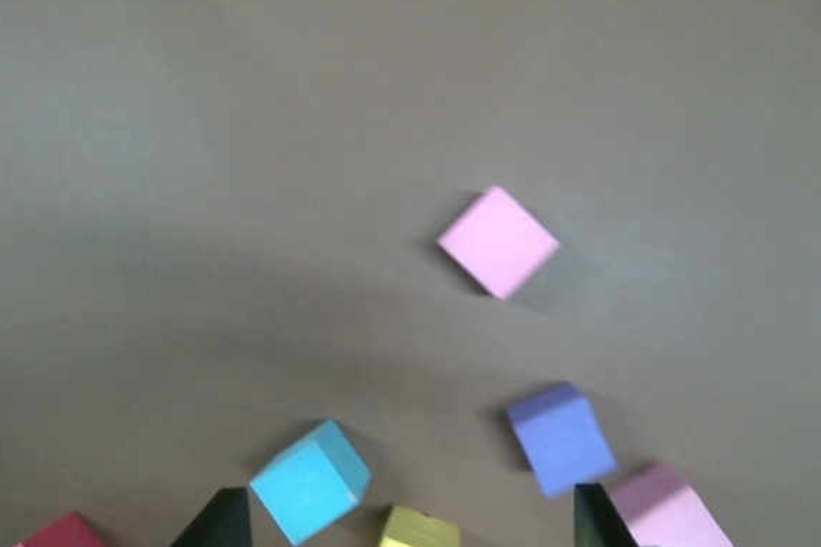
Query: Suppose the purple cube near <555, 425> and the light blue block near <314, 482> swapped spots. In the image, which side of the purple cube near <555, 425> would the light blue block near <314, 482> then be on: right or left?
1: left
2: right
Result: 2
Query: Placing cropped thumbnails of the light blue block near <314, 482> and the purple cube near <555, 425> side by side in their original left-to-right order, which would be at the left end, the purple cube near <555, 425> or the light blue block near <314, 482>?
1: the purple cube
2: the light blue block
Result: 2
